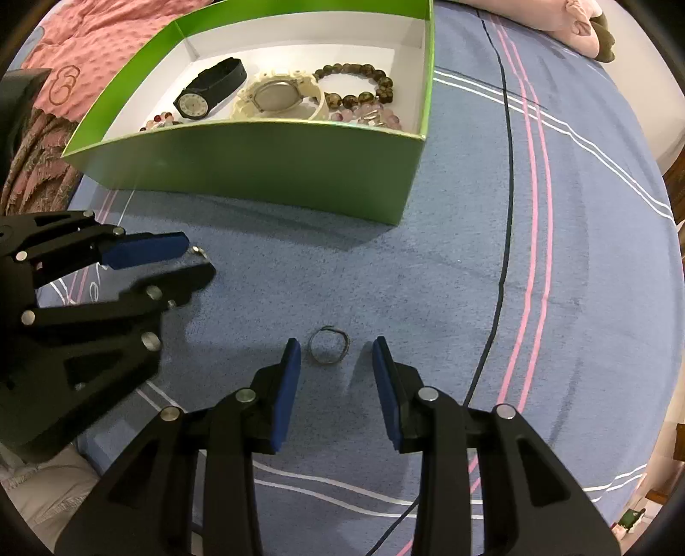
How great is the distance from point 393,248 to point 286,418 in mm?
101

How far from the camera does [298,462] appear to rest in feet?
0.401

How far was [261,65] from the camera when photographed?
0.606 ft

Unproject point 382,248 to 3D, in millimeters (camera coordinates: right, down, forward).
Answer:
(24, -17, 142)

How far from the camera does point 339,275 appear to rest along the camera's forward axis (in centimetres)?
14.1

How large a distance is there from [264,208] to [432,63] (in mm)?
123

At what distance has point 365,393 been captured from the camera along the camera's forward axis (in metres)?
0.128

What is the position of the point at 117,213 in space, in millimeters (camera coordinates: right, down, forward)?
(-200, -60, 171)

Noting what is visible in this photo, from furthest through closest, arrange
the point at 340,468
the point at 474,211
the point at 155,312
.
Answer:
the point at 474,211 > the point at 340,468 > the point at 155,312

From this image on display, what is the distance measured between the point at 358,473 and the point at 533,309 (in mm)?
140

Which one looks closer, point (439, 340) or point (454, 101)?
point (439, 340)

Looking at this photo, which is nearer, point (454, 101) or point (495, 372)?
point (495, 372)

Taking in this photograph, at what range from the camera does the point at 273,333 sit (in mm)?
139

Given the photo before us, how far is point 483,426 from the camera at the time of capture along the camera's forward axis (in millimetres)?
64

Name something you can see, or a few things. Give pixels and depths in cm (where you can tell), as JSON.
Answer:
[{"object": "thin plain ring", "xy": [328, 345]}, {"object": "striped blue cloth", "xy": [534, 256], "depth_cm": 13.2}, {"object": "box", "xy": [274, 170], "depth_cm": 11.3}]

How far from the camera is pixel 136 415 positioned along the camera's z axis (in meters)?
0.135

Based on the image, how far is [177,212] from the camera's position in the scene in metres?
0.161

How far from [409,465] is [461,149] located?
200 millimetres
